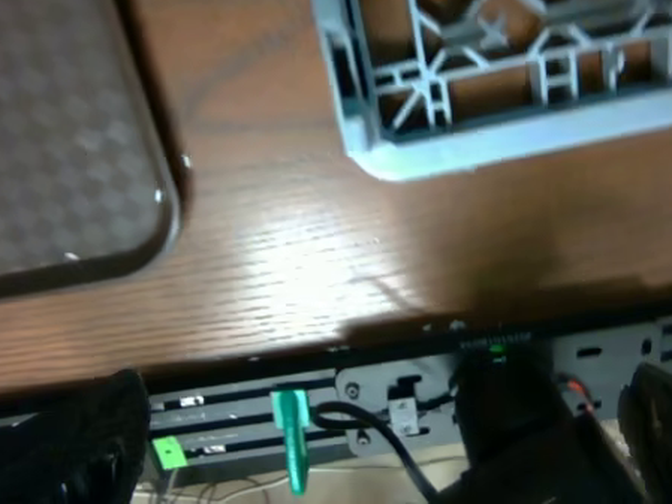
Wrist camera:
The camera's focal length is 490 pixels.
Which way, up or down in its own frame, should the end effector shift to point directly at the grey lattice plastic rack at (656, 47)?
up
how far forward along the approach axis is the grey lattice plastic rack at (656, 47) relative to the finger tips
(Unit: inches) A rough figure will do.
roughly 8 inches
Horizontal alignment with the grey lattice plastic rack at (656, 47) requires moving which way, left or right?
right
